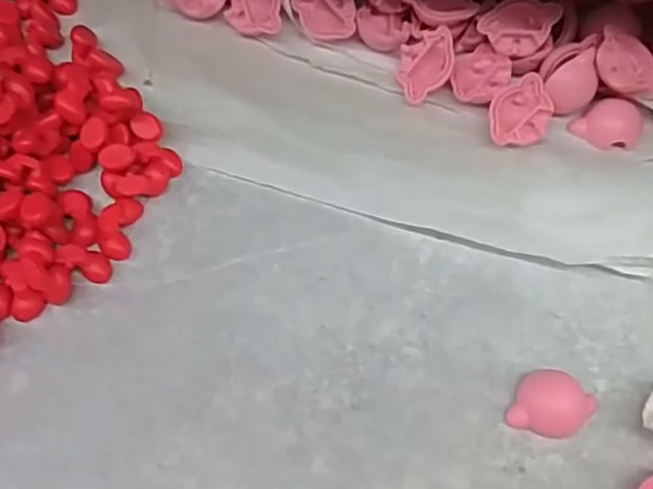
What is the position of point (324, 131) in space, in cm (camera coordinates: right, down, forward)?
(-0.1, -5.6, 34.9)

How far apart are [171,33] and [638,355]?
281 mm

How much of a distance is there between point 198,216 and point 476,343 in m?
0.146

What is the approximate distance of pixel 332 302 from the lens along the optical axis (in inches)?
12.62

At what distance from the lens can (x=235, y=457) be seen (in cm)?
28.9

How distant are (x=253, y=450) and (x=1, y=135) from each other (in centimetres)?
19.1

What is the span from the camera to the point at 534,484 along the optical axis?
28.8cm

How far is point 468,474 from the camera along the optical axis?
0.289 m

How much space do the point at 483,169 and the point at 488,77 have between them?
0.047 metres

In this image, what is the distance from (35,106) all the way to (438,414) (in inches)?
9.44

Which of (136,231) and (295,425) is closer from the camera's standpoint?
(295,425)

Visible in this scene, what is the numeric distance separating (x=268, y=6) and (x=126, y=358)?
0.632 ft

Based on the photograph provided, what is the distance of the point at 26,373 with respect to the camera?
305mm

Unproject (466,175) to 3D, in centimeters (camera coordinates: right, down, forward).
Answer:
(6.7, -3.3, 33.7)

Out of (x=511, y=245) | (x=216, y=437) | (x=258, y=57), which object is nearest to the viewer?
(x=216, y=437)

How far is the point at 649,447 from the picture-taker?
0.973 feet

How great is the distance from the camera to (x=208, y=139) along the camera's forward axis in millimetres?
359

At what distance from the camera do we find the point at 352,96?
35.6 cm

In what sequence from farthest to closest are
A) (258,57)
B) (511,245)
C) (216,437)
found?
1. (258,57)
2. (511,245)
3. (216,437)

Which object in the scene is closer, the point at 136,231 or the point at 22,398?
the point at 22,398

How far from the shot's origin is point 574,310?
32.5 cm

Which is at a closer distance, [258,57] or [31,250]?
[31,250]

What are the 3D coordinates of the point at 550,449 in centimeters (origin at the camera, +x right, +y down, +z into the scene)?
(9.6, 8.8, 29.6)
